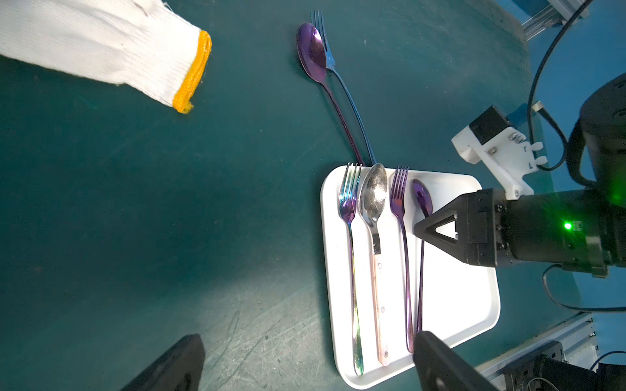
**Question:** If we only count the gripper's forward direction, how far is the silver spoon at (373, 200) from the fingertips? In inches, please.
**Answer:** About 6.2 inches, forward only.

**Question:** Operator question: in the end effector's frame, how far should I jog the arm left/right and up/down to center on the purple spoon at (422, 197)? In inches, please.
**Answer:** Move the gripper 6.0 inches right and 1.5 inches down.

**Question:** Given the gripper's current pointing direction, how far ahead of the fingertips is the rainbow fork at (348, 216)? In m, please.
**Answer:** 0.148 meters from the fingertips.

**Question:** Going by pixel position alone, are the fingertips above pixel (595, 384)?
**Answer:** Yes.

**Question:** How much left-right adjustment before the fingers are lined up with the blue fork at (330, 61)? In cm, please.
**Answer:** Should be 2.4 centimeters right.

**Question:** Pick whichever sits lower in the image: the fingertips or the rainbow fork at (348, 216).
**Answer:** The fingertips are lower in the image.

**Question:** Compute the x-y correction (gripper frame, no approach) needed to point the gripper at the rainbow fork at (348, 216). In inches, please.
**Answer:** The sideways and vertical offset from the gripper's axis to the rainbow fork at (348, 216) is 1.7 inches right and 1.3 inches down.

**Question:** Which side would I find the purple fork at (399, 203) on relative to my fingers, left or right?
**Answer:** Right!

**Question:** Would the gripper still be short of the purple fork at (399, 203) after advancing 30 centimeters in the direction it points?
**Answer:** No

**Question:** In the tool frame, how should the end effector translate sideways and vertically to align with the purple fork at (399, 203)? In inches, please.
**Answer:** To line the gripper up with the purple fork at (399, 203) in its own frame, it should move 4.5 inches right and 1.5 inches down.

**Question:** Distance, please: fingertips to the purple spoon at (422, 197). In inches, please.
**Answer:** Estimated at 10.1 inches.

